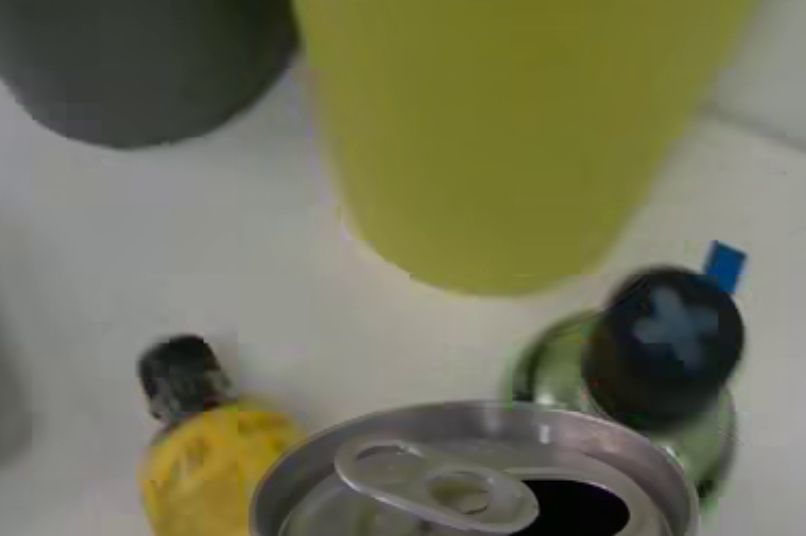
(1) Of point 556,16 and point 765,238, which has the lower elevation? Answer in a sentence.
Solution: Point 765,238 is lower.
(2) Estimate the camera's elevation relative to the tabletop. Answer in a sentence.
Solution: It's 35.5 cm up.
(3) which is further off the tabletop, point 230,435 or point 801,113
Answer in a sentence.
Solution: Point 230,435 is higher.
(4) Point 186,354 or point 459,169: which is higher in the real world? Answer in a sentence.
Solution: It's point 459,169.
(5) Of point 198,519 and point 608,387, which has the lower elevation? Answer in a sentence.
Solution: Point 198,519 is lower.
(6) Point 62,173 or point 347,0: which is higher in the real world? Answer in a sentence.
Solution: Point 347,0 is higher.
